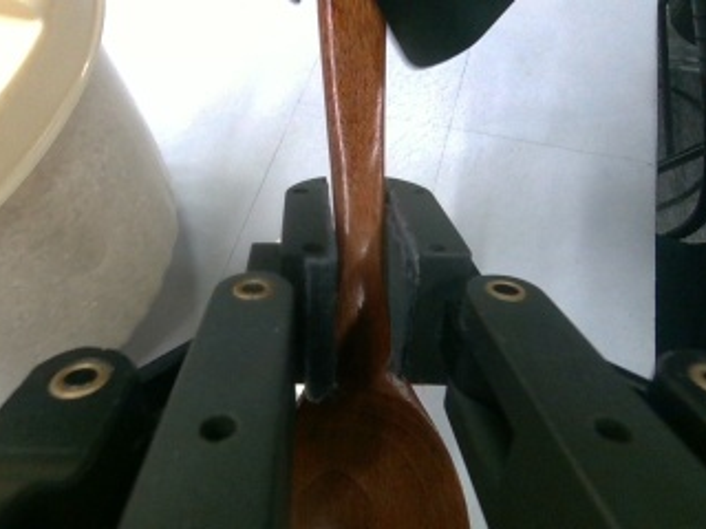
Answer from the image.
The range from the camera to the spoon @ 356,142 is 0.095 meters.
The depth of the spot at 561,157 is 0.265 meters.
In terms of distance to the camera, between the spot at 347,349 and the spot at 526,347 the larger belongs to the spot at 347,349.
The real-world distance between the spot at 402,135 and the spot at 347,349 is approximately 0.202 meters.
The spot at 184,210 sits 0.259 meters from the camera.
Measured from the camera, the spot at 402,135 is 0.277 meters away.
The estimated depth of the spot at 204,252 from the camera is 0.246 meters.
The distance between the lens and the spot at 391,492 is 0.095 meters.
